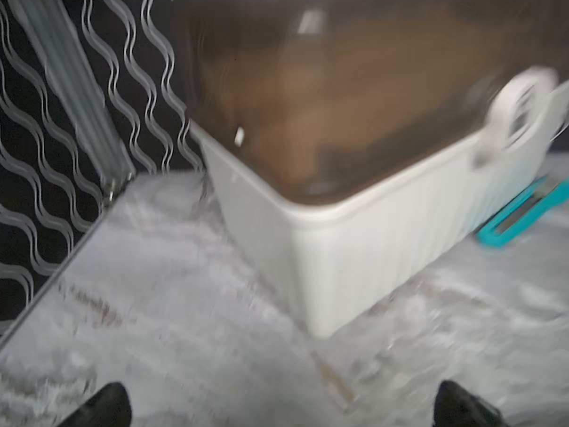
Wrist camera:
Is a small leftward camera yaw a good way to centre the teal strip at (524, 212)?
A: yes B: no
B
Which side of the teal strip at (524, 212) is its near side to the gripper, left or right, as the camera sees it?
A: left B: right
A
